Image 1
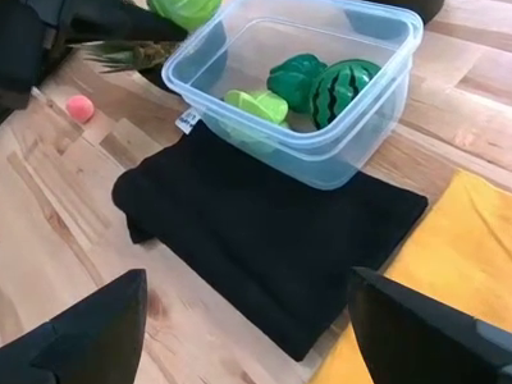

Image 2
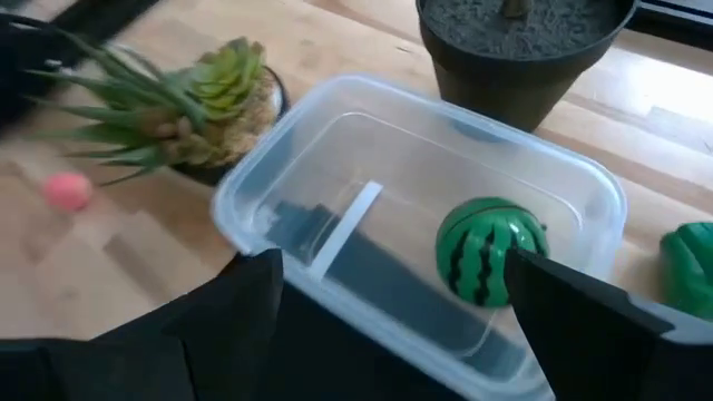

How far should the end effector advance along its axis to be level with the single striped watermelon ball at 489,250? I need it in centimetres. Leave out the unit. 6.3
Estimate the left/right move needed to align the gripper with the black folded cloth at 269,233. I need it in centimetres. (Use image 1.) 3.2 right
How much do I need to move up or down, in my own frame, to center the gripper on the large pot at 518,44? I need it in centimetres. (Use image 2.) 6.8 up
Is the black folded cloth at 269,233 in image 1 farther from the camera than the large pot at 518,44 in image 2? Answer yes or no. Yes.
